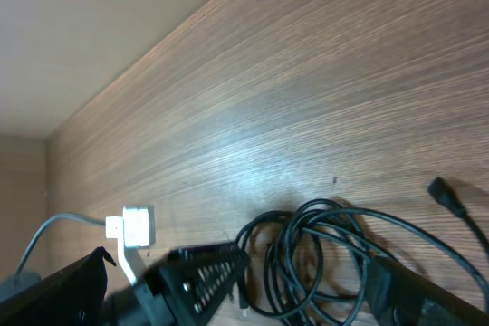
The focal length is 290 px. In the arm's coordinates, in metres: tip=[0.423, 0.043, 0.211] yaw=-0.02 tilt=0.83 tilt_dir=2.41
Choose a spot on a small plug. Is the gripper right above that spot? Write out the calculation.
Small plug: at (439, 189)
Spot straight below the gripper: (396, 214)
Gap right in the picture ~ 0.034 m
Gap up in the picture ~ 0.023 m
Picture right, in the arm's axes = (cos(yaw), sin(yaw)) = (cos(-0.02), sin(-0.02)) = (1.000, -0.020)
Picture up, in the arm's axes = (-sin(yaw), cos(yaw)) = (0.020, 1.000)
Move = gap right * picture right + gap up * picture up = 0.034 * (1.000, -0.020) + 0.023 * (0.020, 1.000) = (0.034, 0.022) m
New position = tip + move = (0.423, 0.043) + (0.034, 0.022) = (0.457, 0.065) m
Length of the move = sqrt(0.034**2 + 0.022**2) = 0.040 m
Lined up (within 0.02 m)? 0.040 >= 0.02, so no
